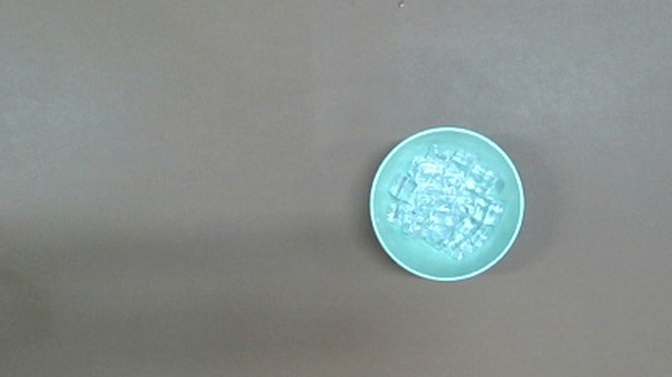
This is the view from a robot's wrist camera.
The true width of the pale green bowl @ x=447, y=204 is 13.8 centimeters.
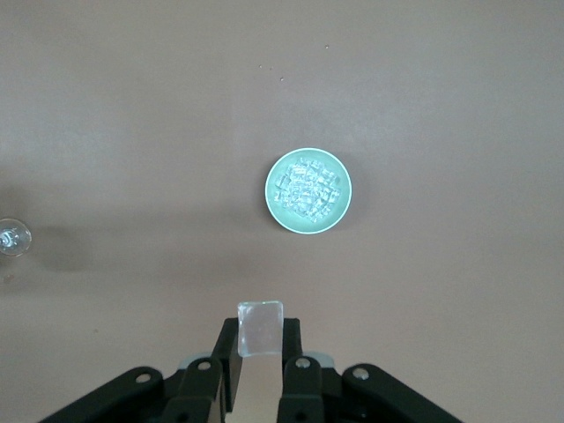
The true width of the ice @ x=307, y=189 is 9.4 centimeters.
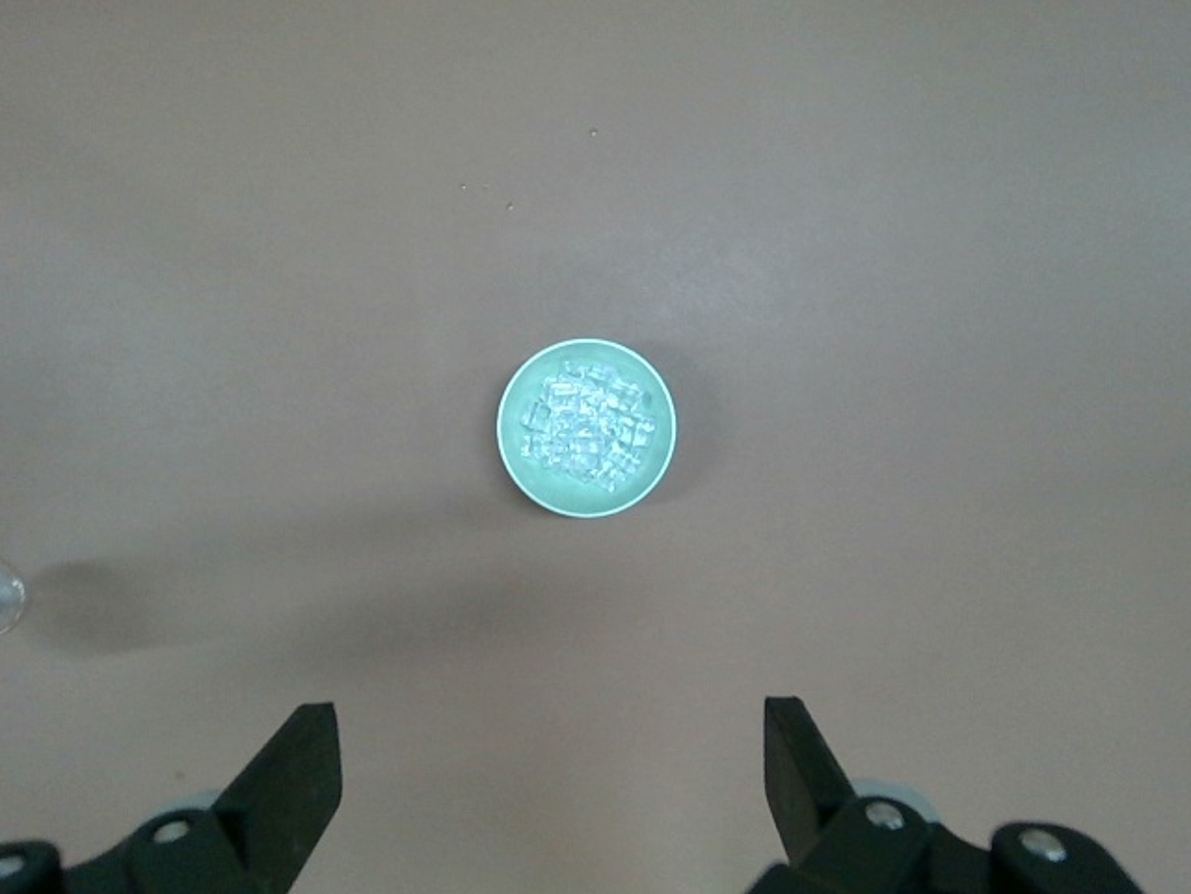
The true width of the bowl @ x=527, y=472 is 13.8 centimeters.
